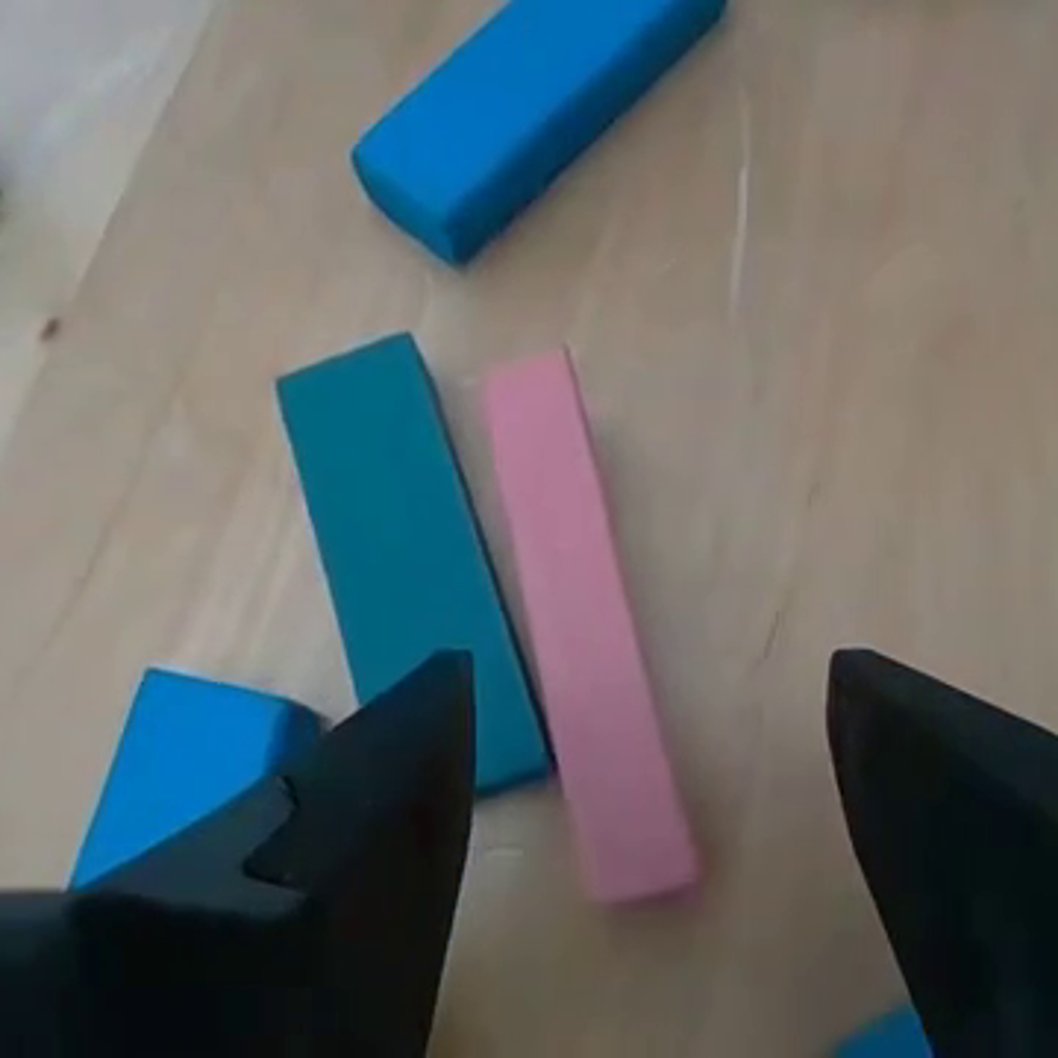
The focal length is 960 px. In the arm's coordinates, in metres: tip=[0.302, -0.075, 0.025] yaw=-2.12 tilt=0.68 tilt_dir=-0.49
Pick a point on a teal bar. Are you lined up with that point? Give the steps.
Teal bar: at (407, 559)
Spot straight below the gripper: (638, 720)
Error right in the image ≈ -0.033 m
Error up in the image ≈ 0.025 m
Image right, in the arm's axes = (cos(yaw), sin(yaw)) = (cos(-2.12), sin(-2.12)) = (-0.522, -0.853)
Image up, in the arm's axes = (-sin(yaw), cos(yaw)) = (0.853, -0.522)
Move = error right · image right + error up · image up = -0.033 · (-0.522, -0.853) + 0.025 · (0.853, -0.522) = (0.039, 0.015) m
Goal = tip + move = (0.302, -0.075) + (0.039, 0.015) = (0.341, -0.060) m
Distance to move = √(0.039² + 0.015²) = 0.042 m
Lined up (within 0.02 m)? 0.042 ≥ 0.02, so no
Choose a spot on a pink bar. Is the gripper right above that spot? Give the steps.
Pink bar: at (583, 624)
Spot straight below the gripper: (638, 720)
Error right in the image ≈ -0.007 m
Error up in the image ≈ 0.012 m
Image right, in the arm's axes = (cos(yaw), sin(yaw)) = (cos(-2.12), sin(-2.12)) = (-0.522, -0.853)
Image up, in the arm's axes = (-sin(yaw), cos(yaw)) = (0.853, -0.522)
Move = error right · image right + error up · image up = -0.007 · (-0.522, -0.853) + 0.012 · (0.853, -0.522) = (0.014, 0.000) m
Goal = tip + move = (0.302, -0.075) + (0.014, 0.000) = (0.316, -0.075) m
Distance to move = √(0.014² + 0.000²) = 0.014 m
Lined up (within 0.02 m)? 0.014 < 0.02, so yes
